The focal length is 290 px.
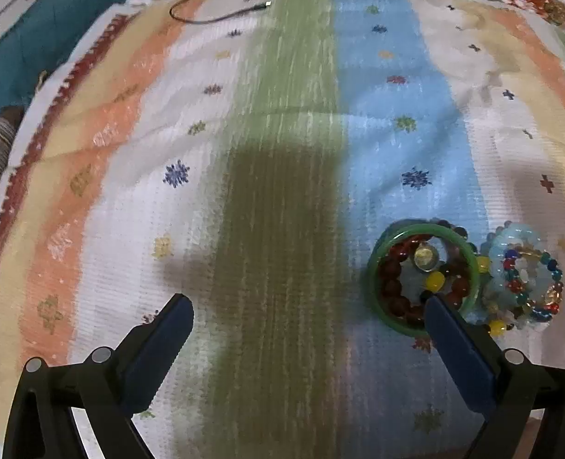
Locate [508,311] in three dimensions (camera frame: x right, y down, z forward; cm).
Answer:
(15.2, 5.8, 14.2)

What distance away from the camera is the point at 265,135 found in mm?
223

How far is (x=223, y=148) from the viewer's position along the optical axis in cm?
22.1

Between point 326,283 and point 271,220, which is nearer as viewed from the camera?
point 326,283

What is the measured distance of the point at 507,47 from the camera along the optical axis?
0.819 ft

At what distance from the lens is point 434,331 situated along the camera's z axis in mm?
93

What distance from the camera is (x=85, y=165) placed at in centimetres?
24.7

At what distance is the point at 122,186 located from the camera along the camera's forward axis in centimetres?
22.3

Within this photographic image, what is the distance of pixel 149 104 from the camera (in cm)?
27.0

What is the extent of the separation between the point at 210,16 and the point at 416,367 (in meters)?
0.491

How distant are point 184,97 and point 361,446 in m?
0.338

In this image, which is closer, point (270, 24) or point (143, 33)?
point (270, 24)

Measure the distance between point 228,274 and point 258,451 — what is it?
0.118 meters

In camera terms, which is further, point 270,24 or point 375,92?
point 270,24

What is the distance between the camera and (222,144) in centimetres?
22.3

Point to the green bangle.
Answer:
(424,279)

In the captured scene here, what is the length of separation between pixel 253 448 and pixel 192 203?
17.4 centimetres

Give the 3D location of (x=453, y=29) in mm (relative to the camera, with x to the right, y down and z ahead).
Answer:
(239, -287, 276)
